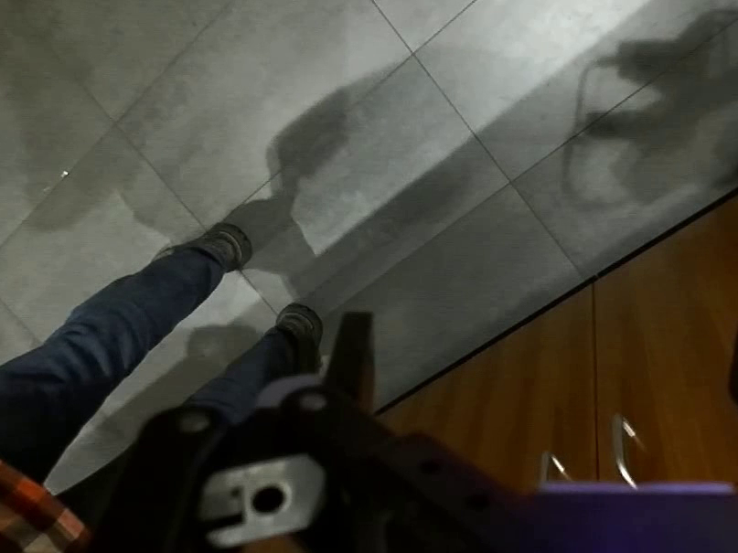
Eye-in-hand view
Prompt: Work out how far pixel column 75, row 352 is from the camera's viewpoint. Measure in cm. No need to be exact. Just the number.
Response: 112

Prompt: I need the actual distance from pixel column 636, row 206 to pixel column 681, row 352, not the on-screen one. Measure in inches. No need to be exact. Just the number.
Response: 21

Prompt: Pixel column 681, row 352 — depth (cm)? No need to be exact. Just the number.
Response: 81

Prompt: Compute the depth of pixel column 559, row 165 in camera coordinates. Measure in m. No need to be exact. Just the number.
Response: 1.30

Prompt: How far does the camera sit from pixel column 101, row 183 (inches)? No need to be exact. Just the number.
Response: 64

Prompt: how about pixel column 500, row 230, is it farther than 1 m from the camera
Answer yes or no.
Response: Yes

